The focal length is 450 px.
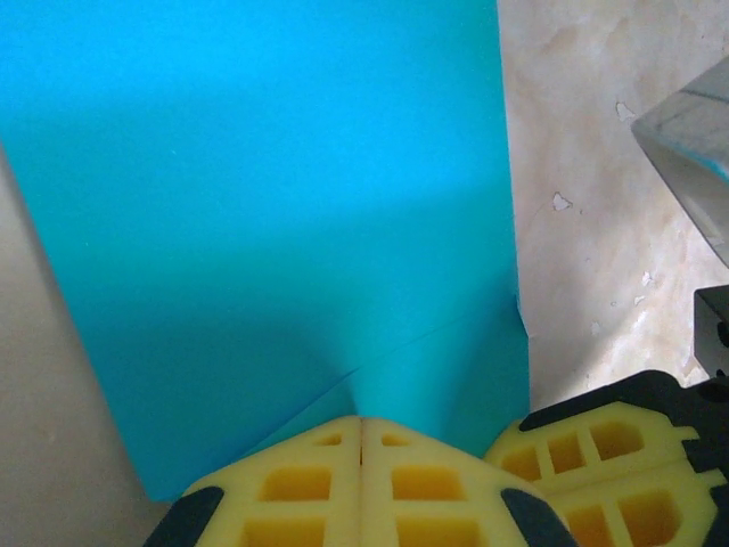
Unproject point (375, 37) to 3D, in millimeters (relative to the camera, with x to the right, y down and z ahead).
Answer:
(4, -47, 88)

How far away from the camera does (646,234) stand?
18.5 centimetres

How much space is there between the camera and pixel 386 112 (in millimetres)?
92

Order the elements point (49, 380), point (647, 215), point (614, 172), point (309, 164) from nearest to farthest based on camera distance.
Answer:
point (49, 380) < point (309, 164) < point (614, 172) < point (647, 215)

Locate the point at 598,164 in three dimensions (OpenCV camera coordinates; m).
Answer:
(0.083, -0.038, 0.152)

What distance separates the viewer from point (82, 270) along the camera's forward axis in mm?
61

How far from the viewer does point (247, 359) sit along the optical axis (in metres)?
0.078

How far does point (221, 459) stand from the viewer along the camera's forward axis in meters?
0.077

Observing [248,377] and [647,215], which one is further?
[647,215]

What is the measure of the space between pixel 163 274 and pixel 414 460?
0.049 meters

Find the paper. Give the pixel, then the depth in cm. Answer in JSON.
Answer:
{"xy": [286, 205], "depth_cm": 8.0}

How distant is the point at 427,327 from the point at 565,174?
0.073 meters

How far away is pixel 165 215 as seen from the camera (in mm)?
67

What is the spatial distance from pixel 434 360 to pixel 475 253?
0.097 feet

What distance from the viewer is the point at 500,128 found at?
0.381 ft

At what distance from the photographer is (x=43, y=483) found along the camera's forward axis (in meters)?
0.061

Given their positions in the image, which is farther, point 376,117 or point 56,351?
point 376,117
